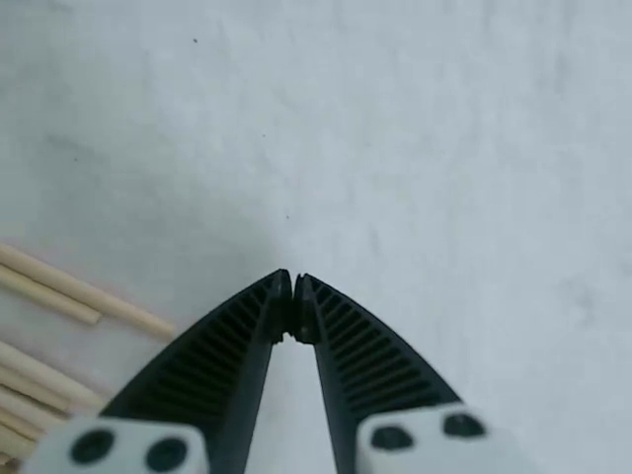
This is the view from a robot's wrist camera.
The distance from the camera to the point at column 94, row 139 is 14.0cm.
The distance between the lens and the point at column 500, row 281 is 15.3cm.
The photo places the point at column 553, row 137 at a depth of 14.9cm.
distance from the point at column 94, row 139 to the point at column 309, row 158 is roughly 6.7cm
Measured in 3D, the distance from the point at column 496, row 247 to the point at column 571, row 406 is 6.2cm.
